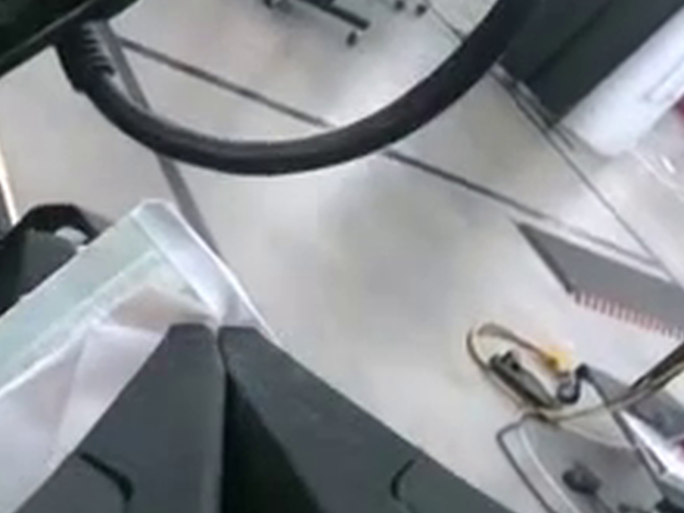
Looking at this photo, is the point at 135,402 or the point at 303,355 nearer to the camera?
the point at 135,402

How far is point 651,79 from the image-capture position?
18.443 ft

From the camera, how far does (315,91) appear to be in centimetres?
402.3

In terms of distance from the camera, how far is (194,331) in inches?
4.12

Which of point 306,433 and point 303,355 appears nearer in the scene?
point 306,433

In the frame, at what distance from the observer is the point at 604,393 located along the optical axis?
11.449 feet

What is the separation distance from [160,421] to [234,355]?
0.059 feet

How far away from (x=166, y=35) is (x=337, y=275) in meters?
1.09

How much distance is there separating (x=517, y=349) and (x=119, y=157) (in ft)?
4.85

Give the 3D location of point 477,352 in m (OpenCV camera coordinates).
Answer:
(0.393, 0.293, 3.315)

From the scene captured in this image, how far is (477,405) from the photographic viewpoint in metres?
3.04

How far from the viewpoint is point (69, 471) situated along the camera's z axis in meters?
0.07

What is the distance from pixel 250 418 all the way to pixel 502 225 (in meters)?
4.34

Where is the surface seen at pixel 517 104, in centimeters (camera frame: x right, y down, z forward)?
(91.9, -84.2, 581.8)

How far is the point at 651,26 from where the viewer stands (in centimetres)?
549.6

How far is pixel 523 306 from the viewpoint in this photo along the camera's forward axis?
12.627 feet

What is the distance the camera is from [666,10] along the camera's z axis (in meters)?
5.46

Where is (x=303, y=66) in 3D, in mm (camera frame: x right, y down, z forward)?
(-171, -774, 4148)

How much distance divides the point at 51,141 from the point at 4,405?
258.1 cm

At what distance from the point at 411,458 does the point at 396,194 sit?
3.79 metres
